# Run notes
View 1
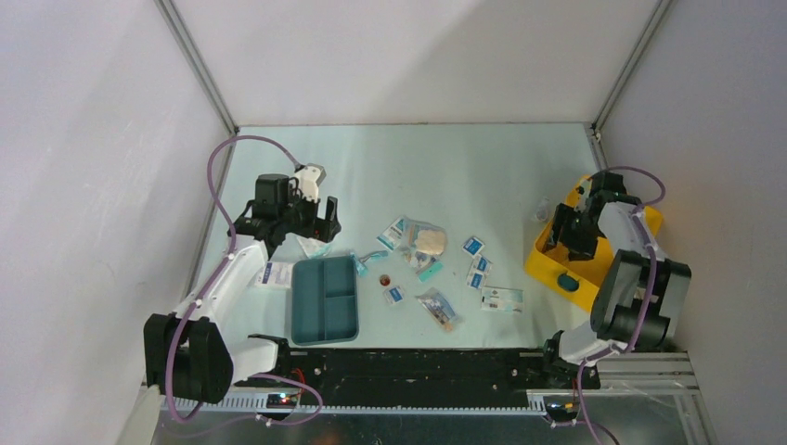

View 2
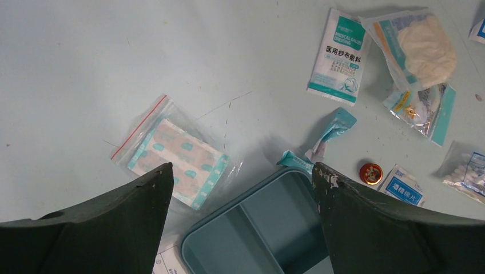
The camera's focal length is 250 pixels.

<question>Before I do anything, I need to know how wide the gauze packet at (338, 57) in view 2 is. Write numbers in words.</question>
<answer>Five centimetres.</answer>
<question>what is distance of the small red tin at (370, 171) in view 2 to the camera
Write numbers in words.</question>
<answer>Twenty-nine centimetres.</answer>
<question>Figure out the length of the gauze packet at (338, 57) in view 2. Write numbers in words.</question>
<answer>Ten centimetres.</answer>
